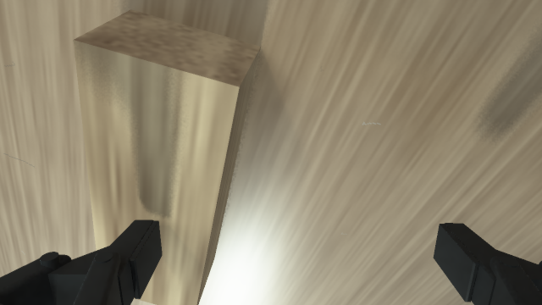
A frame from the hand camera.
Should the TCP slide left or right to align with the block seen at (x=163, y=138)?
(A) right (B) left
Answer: B
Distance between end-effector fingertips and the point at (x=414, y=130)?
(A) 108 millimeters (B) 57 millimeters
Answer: B
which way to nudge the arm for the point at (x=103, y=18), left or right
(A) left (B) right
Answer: A
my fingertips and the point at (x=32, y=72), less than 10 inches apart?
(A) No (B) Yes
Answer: B
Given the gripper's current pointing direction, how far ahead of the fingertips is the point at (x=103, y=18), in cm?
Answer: 1.9 centimeters
